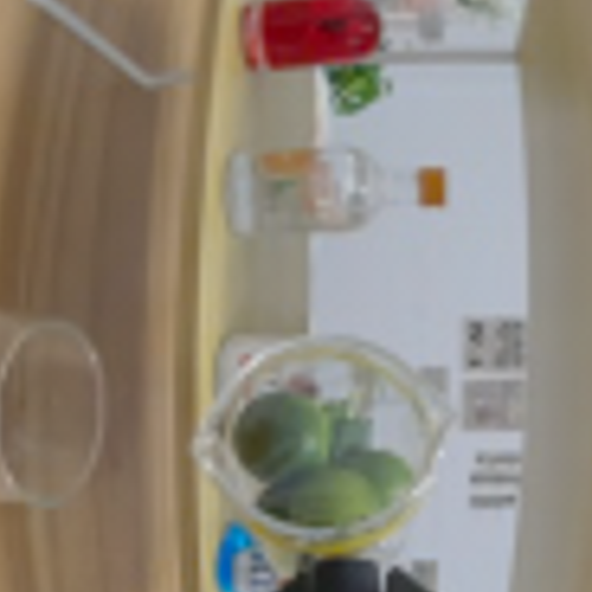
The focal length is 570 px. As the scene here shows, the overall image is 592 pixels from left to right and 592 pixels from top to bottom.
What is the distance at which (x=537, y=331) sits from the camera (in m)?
0.328

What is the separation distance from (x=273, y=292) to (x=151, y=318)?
0.687 ft

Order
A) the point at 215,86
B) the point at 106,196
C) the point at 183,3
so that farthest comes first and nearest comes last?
the point at 183,3, the point at 106,196, the point at 215,86

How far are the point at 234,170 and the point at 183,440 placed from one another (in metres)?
0.119

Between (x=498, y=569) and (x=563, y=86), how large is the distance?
207.5 cm

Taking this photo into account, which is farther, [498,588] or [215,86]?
[498,588]

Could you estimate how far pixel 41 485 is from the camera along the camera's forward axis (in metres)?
0.171

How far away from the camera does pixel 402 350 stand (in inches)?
79.18

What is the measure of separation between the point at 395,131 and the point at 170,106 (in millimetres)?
1683

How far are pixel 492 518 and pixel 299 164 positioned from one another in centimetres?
199.3

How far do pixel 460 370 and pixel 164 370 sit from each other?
1.607m

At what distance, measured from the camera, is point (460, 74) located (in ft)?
6.492

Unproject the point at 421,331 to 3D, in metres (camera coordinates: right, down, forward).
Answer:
(0.452, 0.128, 1.996)

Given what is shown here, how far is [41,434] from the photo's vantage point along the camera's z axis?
195mm

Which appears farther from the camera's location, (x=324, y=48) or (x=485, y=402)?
(x=485, y=402)

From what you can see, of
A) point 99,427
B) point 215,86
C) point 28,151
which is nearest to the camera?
point 99,427

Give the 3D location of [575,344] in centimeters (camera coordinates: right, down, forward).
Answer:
(12.7, 2.2, 23.3)

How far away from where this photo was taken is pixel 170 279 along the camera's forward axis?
53.6cm

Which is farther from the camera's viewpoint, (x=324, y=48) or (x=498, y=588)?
(x=498, y=588)

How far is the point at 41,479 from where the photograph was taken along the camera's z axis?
0.175 metres

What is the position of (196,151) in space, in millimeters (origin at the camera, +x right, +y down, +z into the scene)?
(-43, -61, 231)

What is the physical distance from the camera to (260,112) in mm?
297

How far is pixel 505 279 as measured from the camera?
192.7 centimetres
